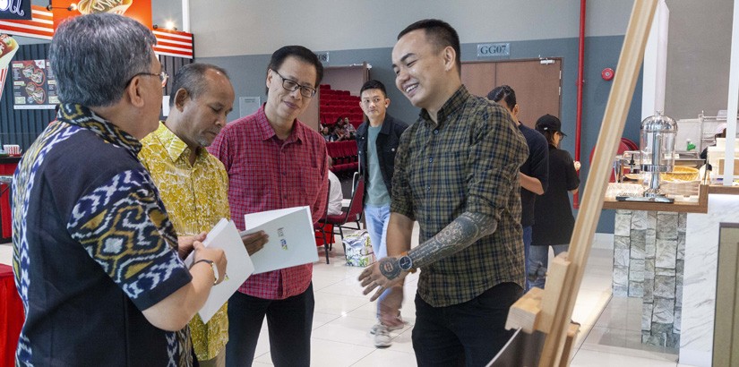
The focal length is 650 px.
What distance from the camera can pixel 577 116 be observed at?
29.6 feet

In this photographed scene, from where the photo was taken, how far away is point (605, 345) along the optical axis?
453 centimetres

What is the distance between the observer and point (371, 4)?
1032 centimetres

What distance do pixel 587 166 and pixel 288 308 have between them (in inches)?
283

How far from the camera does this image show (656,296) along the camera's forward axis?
4.55 metres

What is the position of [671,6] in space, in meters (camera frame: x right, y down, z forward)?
(4.60, -2.70, 9.90)

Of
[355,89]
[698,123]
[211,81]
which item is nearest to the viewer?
[211,81]

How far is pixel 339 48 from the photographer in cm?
1065

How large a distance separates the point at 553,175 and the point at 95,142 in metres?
4.22

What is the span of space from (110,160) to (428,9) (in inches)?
363

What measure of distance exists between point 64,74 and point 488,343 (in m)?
1.34

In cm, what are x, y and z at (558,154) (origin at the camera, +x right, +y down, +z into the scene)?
(147, -23, 505)

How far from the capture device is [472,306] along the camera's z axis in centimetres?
195

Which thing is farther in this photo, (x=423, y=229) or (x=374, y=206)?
(x=374, y=206)

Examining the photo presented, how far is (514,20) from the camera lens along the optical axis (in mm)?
9414

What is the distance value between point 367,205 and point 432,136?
298 centimetres

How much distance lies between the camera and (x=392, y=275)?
1.88m

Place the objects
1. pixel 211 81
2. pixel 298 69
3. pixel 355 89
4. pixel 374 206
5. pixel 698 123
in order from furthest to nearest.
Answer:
pixel 355 89 > pixel 698 123 > pixel 374 206 > pixel 298 69 > pixel 211 81

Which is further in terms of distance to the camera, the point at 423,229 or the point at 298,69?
the point at 298,69

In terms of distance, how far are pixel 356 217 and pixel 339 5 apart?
4.44 m

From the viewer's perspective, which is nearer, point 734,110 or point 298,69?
point 298,69

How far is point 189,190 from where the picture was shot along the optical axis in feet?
6.76

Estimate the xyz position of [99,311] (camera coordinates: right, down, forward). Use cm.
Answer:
(-52, 25, 125)
